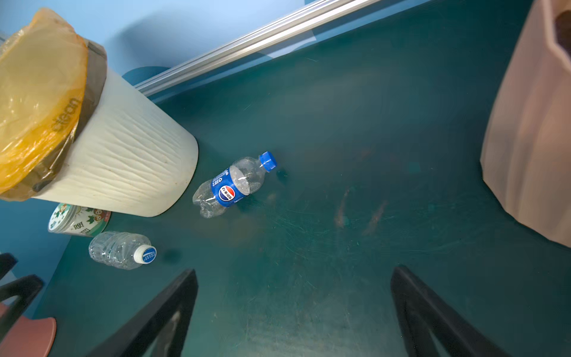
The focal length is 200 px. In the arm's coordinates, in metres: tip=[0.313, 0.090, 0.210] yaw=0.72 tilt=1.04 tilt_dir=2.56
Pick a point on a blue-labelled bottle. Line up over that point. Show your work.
Blue-labelled bottle: pixel (233, 185)
Where the gripper would land: (353, 289)
Error right in the image ≈ -0.164 m
Error up in the image ≈ 0.139 m
Image right, in the arm's axes = (cos(yaw), sin(yaw)) = (cos(0.72), sin(0.72)) = (0.752, 0.659)
Image up, in the arm's axes = (-sin(yaw), cos(yaw)) = (-0.659, 0.752)
Move = error right × image right + error up × image up = -0.164 × (0.752, 0.659) + 0.139 × (-0.659, 0.752) = (-0.215, -0.004) m
New position = tip + move = (0.313, 0.090) + (-0.215, -0.004) = (0.098, 0.086) m
Distance to move = √((-0.215)² + (-0.004)²) = 0.215 m
Lined up to begin with (within 0.02 m)? 0.215 ≥ 0.02, so no
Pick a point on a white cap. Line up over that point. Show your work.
White cap: pixel (144, 255)
Where the gripper would land: (353, 289)
Error right in the image ≈ -0.370 m
Error up in the image ≈ 0.049 m
Image right, in the arm's axes = (cos(yaw), sin(yaw)) = (cos(0.72), sin(0.72)) = (0.752, 0.659)
Image up, in the arm's axes = (-sin(yaw), cos(yaw)) = (-0.659, 0.752)
Move = error right × image right + error up × image up = -0.370 × (0.752, 0.659) + 0.049 × (-0.659, 0.752) = (-0.311, -0.207) m
New position = tip + move = (0.313, 0.090) + (-0.311, -0.207) = (0.002, -0.117) m
Distance to move = √((-0.311)² + (-0.207)²) = 0.374 m
Lined up to begin with (within 0.02 m)? 0.374 ≥ 0.02, so no
